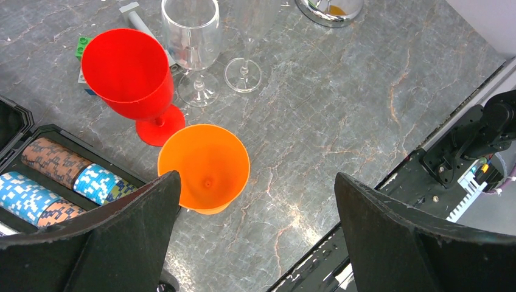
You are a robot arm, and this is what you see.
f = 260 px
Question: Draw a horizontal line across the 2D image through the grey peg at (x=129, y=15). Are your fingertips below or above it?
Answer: The fingertips appear below the grey peg at (x=129, y=15) in the 2D image.

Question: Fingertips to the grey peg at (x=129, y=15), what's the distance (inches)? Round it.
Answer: Around 17 inches to the grey peg at (x=129, y=15).

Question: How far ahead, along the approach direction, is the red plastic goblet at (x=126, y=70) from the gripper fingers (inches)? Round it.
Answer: 7 inches.

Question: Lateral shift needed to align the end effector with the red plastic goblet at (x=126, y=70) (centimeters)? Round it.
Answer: Around 16 centimeters left.

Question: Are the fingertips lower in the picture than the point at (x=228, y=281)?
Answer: No.

